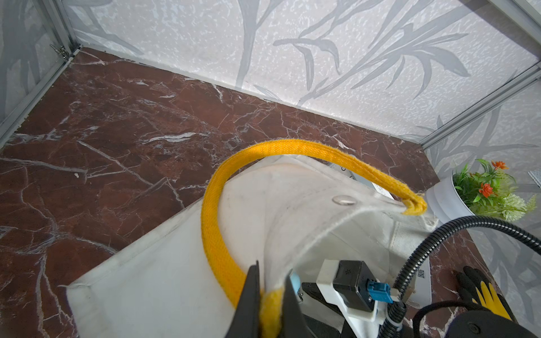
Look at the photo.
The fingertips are 241 mm off the table.
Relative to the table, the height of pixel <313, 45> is 152 mm.
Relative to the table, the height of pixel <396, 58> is 202 mm.
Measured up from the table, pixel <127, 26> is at 48 mm.
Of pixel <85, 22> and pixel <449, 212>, pixel <85, 22> is lower.
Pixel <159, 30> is 61 mm above the table.
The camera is 341 mm above the table.
